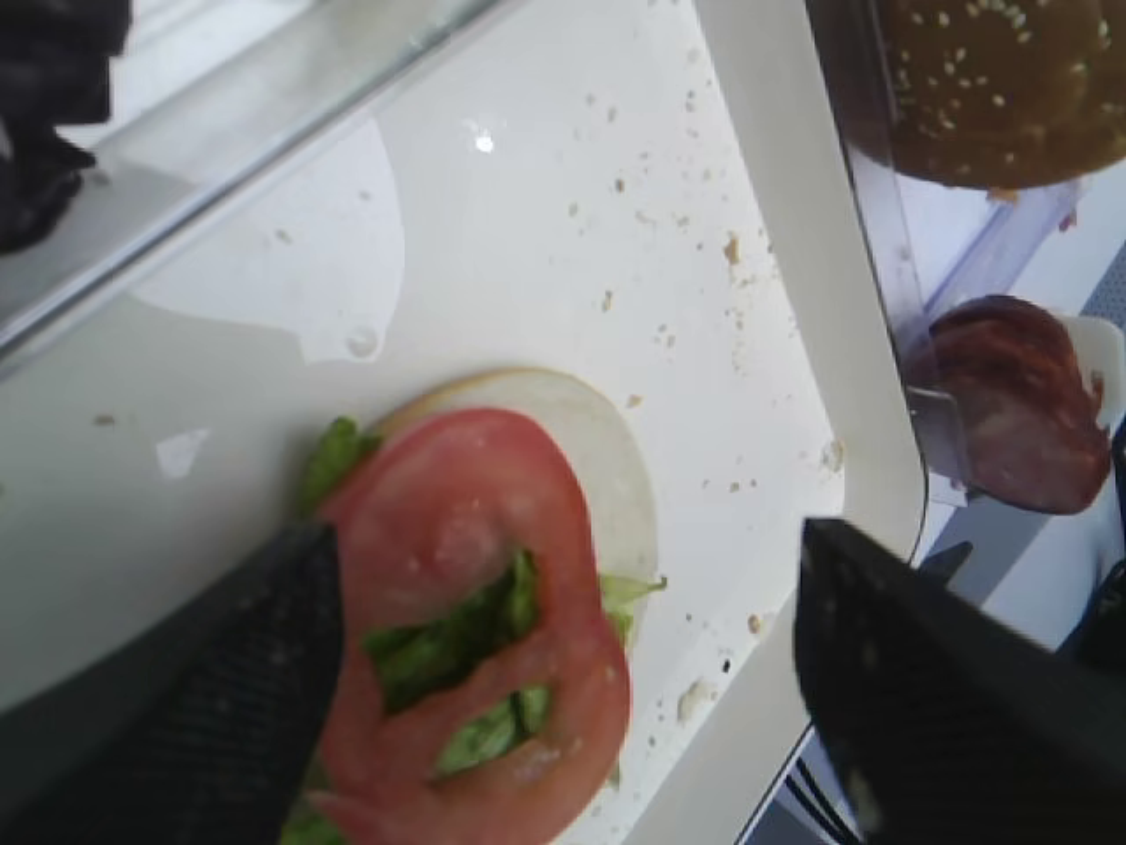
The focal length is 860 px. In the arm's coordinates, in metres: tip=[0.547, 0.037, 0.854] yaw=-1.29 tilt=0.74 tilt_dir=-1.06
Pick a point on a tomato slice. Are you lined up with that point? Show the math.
Tomato slice: at (475, 484)
Going straight down, the gripper lands at: (426, 511)
Gap right in the image ≈ 0.011 m
Gap up in the image ≈ 0.002 m
Image right, in the arm's axes = (cos(yaw), sin(yaw)) = (cos(-1.29), sin(-1.29)) = (0.277, -0.961)
Image up, in the arm's axes = (-sin(yaw), cos(yaw)) = (0.961, 0.277)
Move = gap right × image right + gap up × image up = 0.011 × (0.277, -0.961) + 0.002 × (0.961, 0.277) = (0.005, -0.010) m
New position = tip + move = (0.547, 0.037) + (0.005, -0.010) = (0.552, 0.027) m
Distance to move = √(0.005² + (-0.010)²) = 0.011 m
Lined up (within 0.02 m)? 0.011 < 0.02, so yes
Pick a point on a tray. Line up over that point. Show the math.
Tray: at (549, 206)
Going straight down, the gripper lands at: (426, 511)
Gap right in the image ≈ 0.051 m
Gap up in the image ≈ 0.050 m
Image right, in the arm's axes = (cos(yaw), sin(yaw)) = (cos(-1.29), sin(-1.29)) = (0.277, -0.961)
Image up, in the arm's axes = (-sin(yaw), cos(yaw)) = (0.961, 0.277)
Move = gap right × image right + gap up × image up = 0.051 × (0.277, -0.961) + 0.050 × (0.961, 0.277) = (0.062, -0.035) m
New position = tip + move = (0.547, 0.037) + (0.062, -0.035) = (0.609, 0.002) m
Distance to move = √(0.062² + (-0.035)²) = 0.071 m
Lined up to begin with (within 0.02 m)? 0.071 ≥ 0.02, so no
